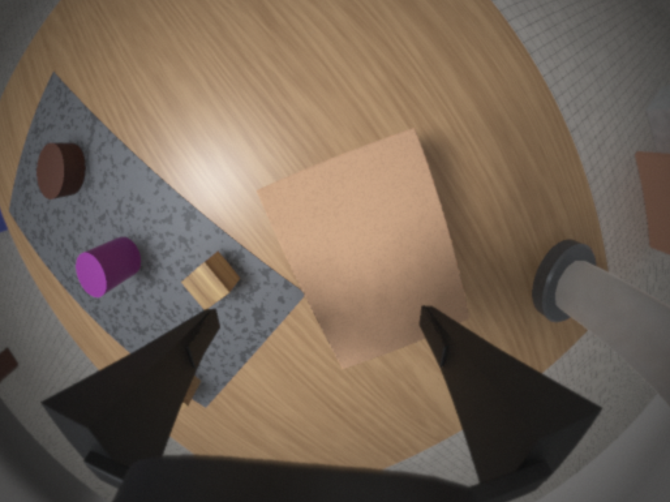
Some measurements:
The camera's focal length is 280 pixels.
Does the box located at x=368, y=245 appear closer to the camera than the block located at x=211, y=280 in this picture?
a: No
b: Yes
b

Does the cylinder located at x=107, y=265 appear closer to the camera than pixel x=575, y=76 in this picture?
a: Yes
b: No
a

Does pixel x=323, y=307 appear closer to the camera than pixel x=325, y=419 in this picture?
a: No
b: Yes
b

